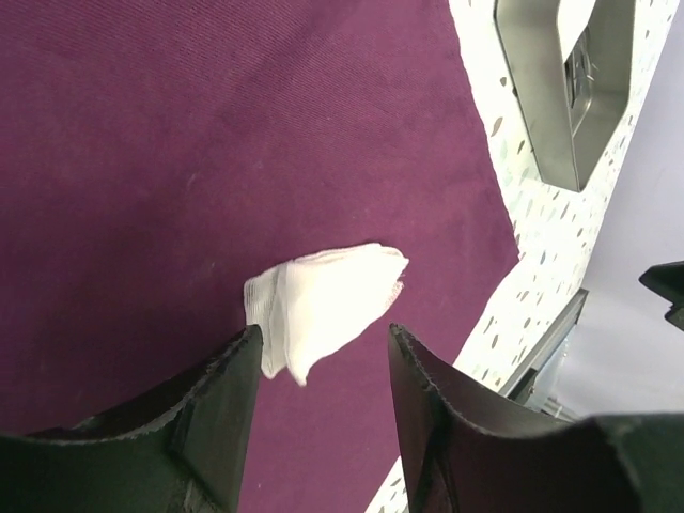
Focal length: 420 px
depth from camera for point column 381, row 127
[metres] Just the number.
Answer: 0.165
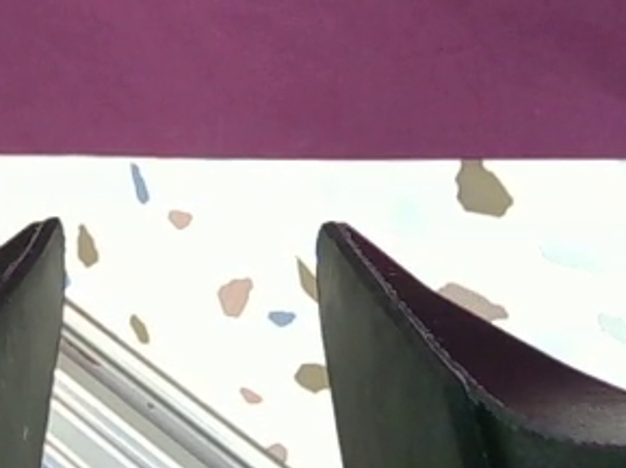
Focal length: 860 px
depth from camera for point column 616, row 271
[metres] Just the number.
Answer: 0.248
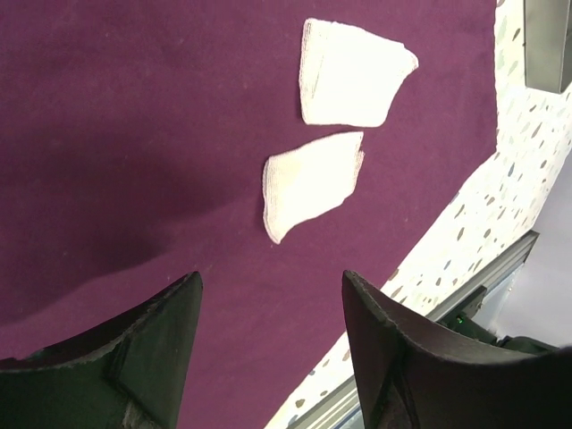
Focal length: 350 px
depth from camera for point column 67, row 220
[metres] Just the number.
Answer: 0.128
